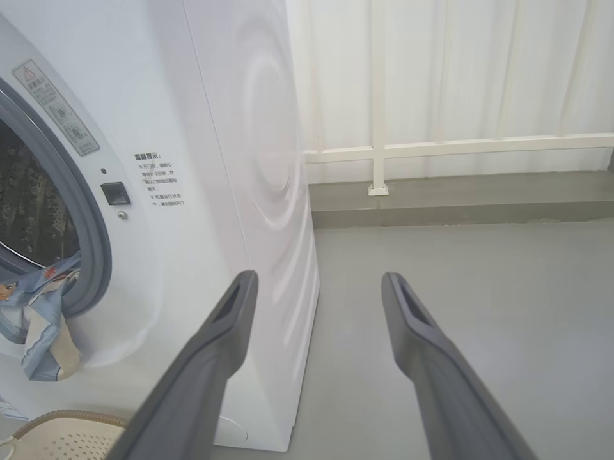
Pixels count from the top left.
Point (336, 361) and the white railing at (476, 144) differ in depth, and the closer of them is point (336, 361).
The direct distance between point (504, 55) and the white railing at (476, 144) works out to 27 centimetres.
The estimated distance from point (111, 213) to the low grey kerb at (509, 197) is 115 centimetres.
Ranking point (130, 147) and the low grey kerb at (509, 197) by depth, the farther comes out as the low grey kerb at (509, 197).
From point (574, 61) to point (108, 271) it is 135 centimetres.
